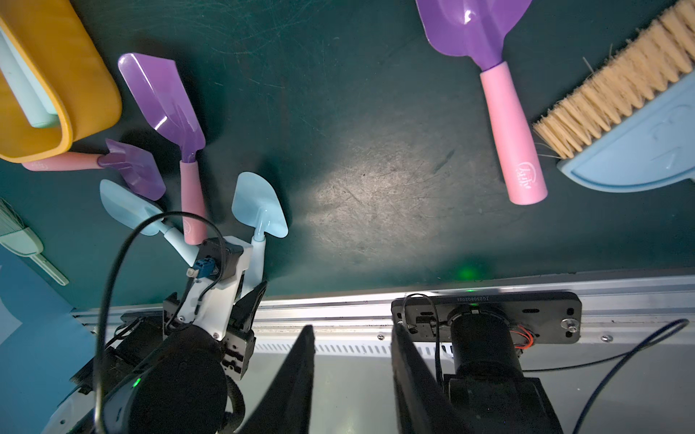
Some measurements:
To point right at the tan brush near (x=620, y=123), the image-frame shift for the gripper is up.
The estimated depth of the spare blue shovel near (x=123, y=206) from the camera is 340 millimetres.
The left-right offset of the spare blue shovel near (x=123, y=206) with respect to the end effector is 316 millimetres left.
Depth-wise, along the approach, the tan brush near (x=620, y=123) lies in front of the fingers by 118 millimetres.
To line up with the tan brush near (x=620, y=123), the gripper must shift right.
